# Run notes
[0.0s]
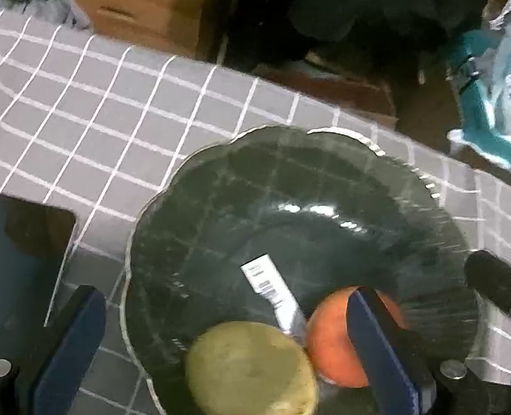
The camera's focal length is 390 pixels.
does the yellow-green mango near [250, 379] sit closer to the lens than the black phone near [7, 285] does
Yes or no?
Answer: Yes
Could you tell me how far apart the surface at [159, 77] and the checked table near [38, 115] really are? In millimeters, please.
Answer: 116
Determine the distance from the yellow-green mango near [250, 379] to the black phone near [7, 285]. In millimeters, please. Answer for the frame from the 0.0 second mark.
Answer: 175
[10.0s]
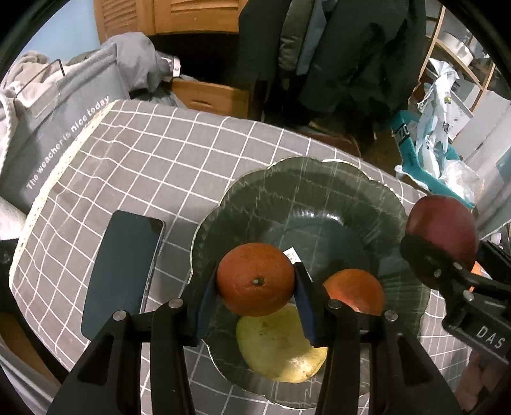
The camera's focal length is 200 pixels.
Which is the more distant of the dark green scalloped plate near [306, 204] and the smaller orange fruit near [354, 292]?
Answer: dark green scalloped plate
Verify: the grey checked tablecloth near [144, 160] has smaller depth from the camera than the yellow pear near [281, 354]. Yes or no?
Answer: No
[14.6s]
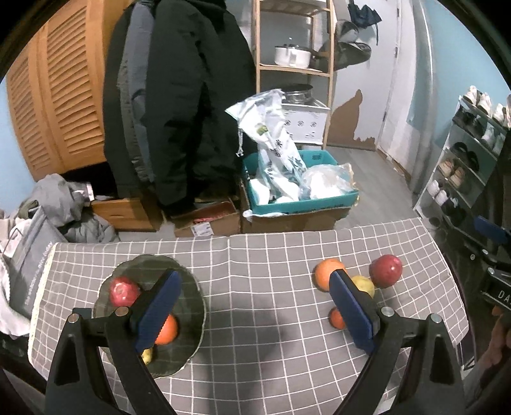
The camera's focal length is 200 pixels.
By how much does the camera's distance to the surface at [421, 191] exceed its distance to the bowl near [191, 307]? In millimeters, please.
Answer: 733
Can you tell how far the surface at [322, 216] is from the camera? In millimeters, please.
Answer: 617
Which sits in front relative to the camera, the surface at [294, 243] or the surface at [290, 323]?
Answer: surface at [290, 323]
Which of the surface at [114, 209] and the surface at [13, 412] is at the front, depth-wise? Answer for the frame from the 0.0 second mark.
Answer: surface at [13, 412]
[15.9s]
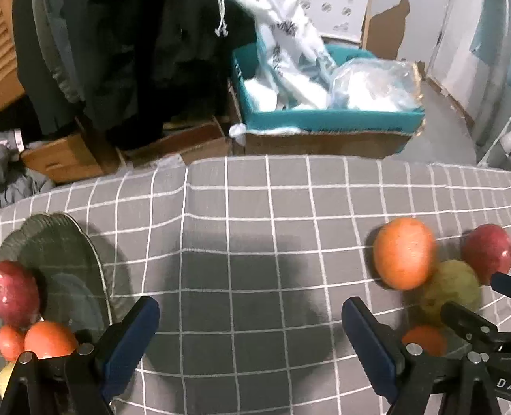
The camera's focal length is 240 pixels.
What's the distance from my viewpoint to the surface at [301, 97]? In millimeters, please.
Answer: 395
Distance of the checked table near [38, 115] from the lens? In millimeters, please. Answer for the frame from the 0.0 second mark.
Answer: 292
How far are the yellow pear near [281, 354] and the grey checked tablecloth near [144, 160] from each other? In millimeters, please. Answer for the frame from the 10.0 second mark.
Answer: 272
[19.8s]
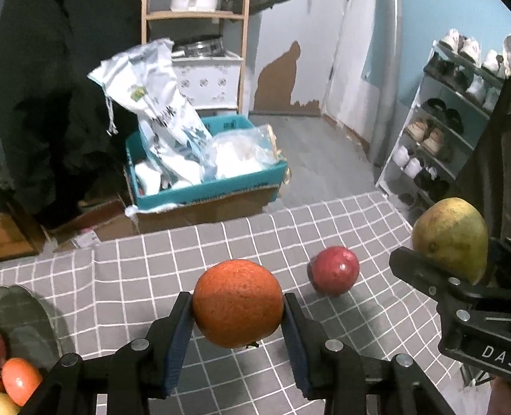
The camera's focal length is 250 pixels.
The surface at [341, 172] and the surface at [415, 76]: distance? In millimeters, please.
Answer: 798
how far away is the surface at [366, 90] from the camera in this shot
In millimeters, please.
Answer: 1481
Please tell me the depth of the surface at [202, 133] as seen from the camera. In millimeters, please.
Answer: 619
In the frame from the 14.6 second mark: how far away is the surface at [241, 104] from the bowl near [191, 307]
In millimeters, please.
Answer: 485
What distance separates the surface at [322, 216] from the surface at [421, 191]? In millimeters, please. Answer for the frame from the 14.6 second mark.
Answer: 1116
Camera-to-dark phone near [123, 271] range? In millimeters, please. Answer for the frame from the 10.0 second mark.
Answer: 168
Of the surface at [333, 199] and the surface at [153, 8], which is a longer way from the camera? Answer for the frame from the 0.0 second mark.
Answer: surface at [153, 8]
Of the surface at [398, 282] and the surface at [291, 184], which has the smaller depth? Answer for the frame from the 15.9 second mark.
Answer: surface at [398, 282]
